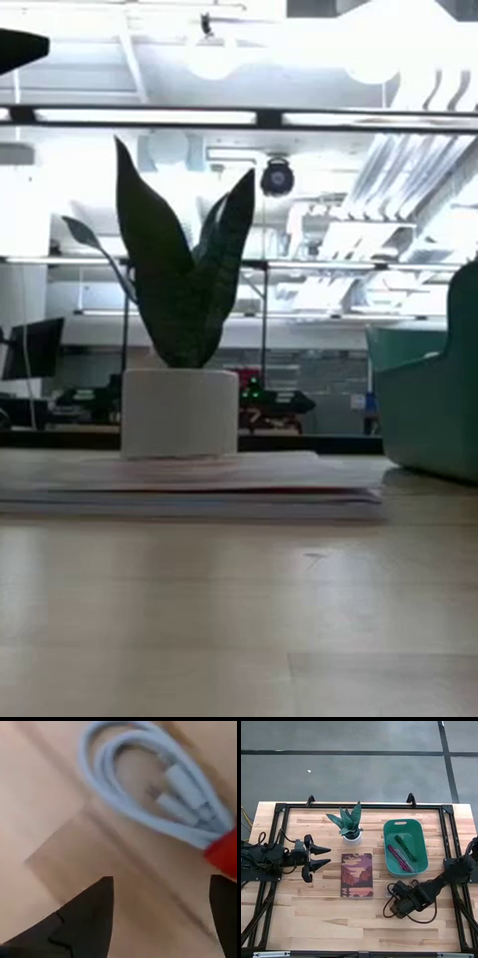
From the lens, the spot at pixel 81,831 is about 11.9 cm away.
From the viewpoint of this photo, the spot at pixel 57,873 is 12.2 cm away.
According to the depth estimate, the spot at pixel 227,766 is 10.6 cm from the camera.
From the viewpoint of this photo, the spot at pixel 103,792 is 11.4 cm away.
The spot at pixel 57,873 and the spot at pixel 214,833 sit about 6.8 cm from each other.
